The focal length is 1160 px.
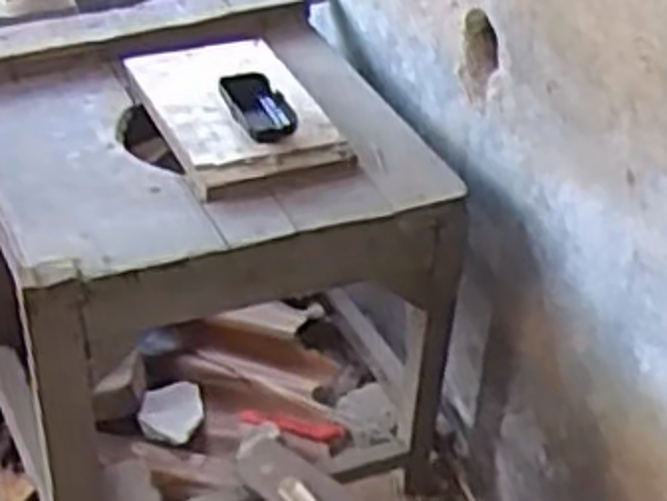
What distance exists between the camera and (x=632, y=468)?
1.091 metres

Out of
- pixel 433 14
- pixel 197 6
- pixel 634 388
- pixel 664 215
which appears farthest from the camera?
pixel 197 6

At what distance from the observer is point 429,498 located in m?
1.352

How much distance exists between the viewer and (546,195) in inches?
42.30

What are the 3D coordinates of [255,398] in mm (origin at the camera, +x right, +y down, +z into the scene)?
(-96, 184, 1457)

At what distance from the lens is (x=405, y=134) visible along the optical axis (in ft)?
3.922

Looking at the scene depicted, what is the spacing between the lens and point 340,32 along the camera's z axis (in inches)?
54.37

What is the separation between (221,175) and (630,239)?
37.6cm

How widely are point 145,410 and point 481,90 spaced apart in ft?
1.927

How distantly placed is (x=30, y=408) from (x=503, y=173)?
2.047ft

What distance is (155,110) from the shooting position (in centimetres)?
119.5

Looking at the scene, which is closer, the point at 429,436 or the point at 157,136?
the point at 157,136

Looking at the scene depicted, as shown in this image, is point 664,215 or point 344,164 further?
point 344,164

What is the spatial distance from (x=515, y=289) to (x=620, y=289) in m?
0.186

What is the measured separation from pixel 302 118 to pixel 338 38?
0.260 m

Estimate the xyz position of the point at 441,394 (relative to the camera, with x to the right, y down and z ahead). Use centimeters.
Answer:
(12.7, 16.9, 135.5)

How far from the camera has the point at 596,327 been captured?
1.074m

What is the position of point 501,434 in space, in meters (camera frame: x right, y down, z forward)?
(0.191, 0.209, 1.307)

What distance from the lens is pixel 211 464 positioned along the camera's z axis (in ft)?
4.564

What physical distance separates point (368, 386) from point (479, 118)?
1.467 ft

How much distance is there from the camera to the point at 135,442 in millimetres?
1398

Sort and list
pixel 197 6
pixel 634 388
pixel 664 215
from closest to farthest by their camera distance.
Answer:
pixel 664 215 < pixel 634 388 < pixel 197 6

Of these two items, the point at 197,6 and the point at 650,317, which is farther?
the point at 197,6
